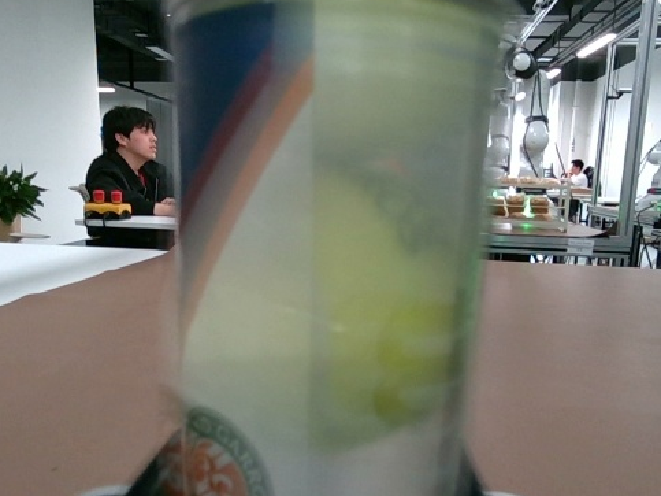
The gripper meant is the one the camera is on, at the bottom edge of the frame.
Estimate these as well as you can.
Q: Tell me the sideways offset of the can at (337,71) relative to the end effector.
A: Right 0.3 in.
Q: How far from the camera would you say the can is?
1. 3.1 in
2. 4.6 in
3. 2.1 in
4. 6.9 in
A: 1
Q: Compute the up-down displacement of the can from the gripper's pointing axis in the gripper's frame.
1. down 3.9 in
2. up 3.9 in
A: 2
